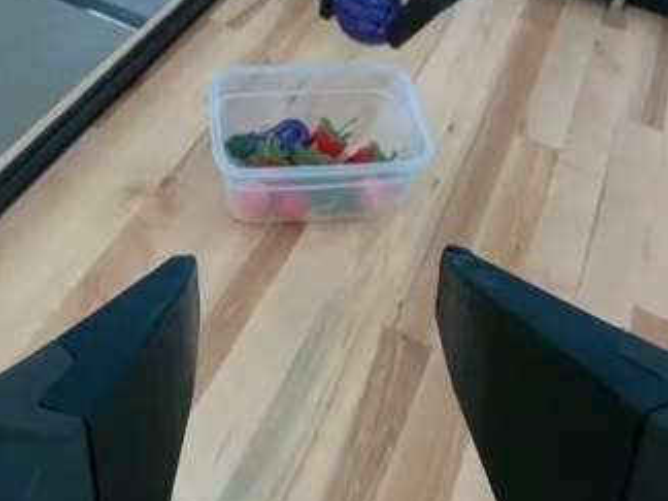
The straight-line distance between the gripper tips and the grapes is 36.0 cm.
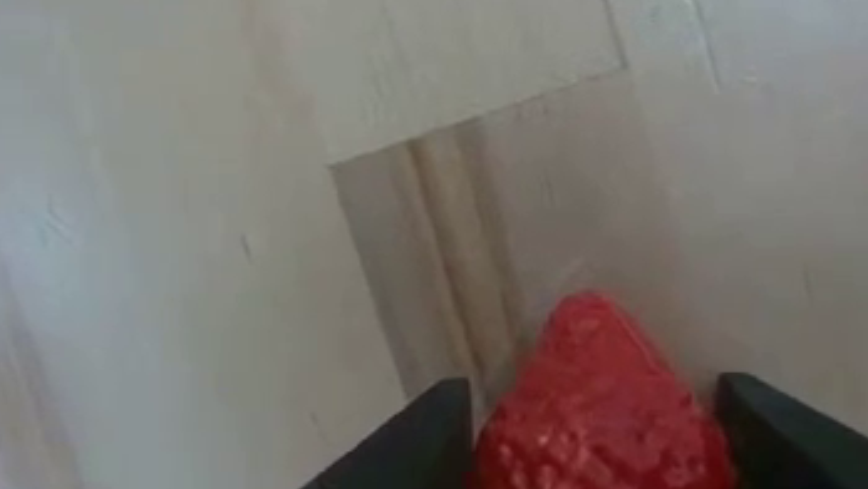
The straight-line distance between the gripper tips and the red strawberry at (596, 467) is 2.0 cm.
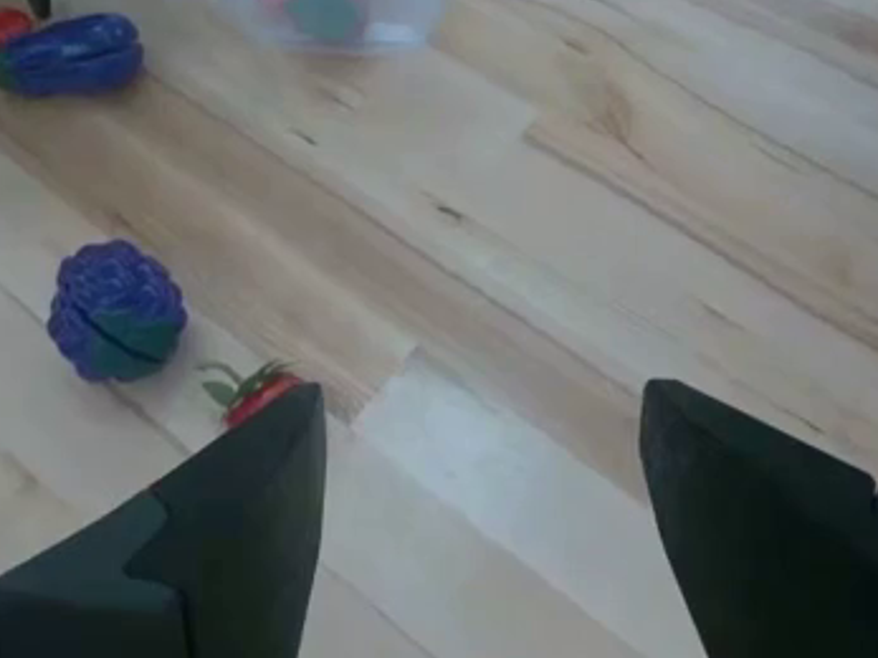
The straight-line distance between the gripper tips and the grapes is 21.8 cm.
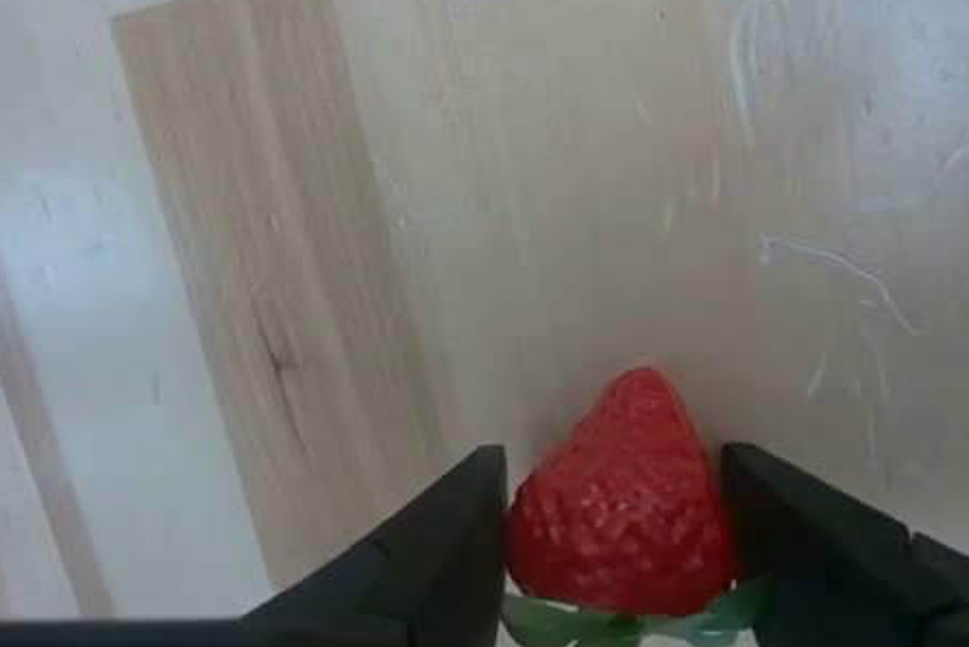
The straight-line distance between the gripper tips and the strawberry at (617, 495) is 2.3 cm.
